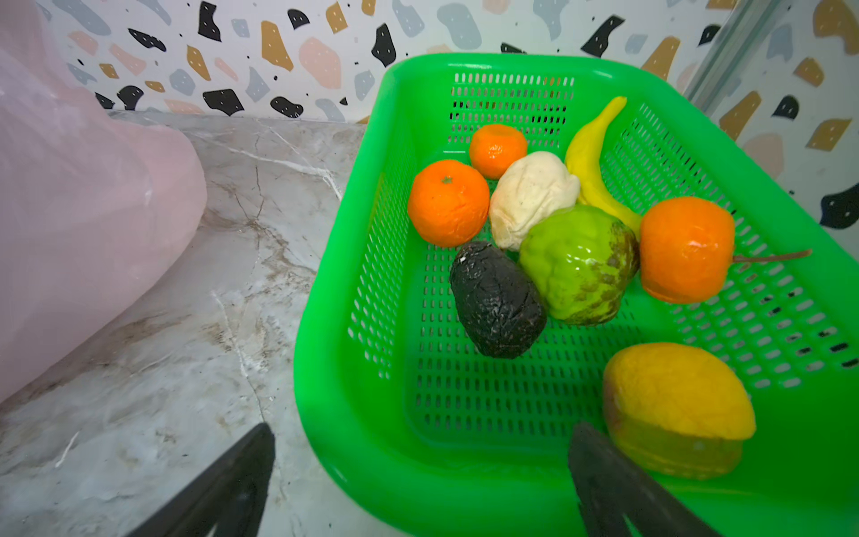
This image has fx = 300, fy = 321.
nearer to lens (the bag at (69,209) / the banana at (588,158)):
the bag
the green basket at (325,372)/the dark avocado at (495,299) farther from lens:
the dark avocado
grip width for the dark avocado at (495,299):
51 millimetres
